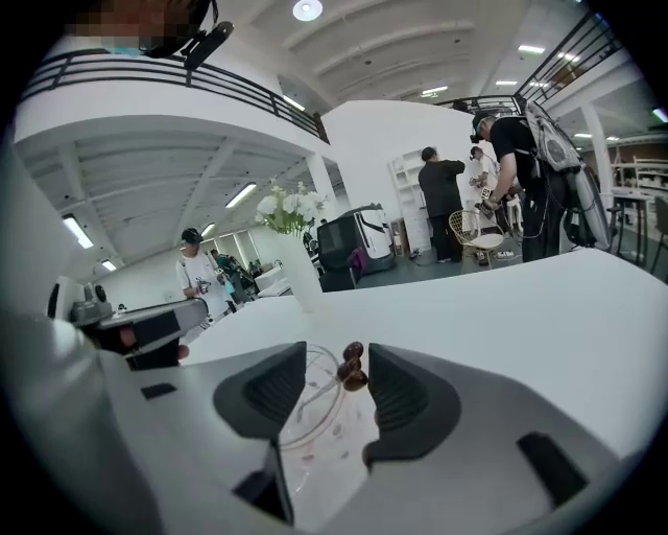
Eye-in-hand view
How distant is pixel (370, 212) from pixel (294, 125)? Report lengths in cm. Answer in a sentence.
The segment joining pixel (294, 125) and pixel (370, 212) has a length of 219 cm.

Check the photo: how much farther is pixel (264, 245) than pixel (436, 205)? Report lengths in cm. Answer in a sentence.
The depth of pixel (264, 245) exceeds that of pixel (436, 205) by 418 cm.

Depth reading at pixel (294, 125)? Report lengths in cm. Answer in a sentence.
The estimated depth of pixel (294, 125) from the camera is 230 cm.

camera to pixel (392, 144) distance pls
Report lengths in cm. Answer in a sentence.
In this image, the depth of pixel (392, 144) is roughly 278 cm.

i need the depth for pixel (370, 212)
Report lengths in cm. Answer in a sentence.
The distance from the camera to pixel (370, 212) is 244 cm.

Along the viewing direction, how far away is pixel (394, 246)? Report lengths in cm. Answer in a sentence.
By my estimate, pixel (394, 246) is 322 cm from the camera.

I'd like the distance from the camera to pixel (368, 227). Report lengths in cm. Answer in a sentence.
In this image, the depth of pixel (368, 227) is roughly 247 cm.

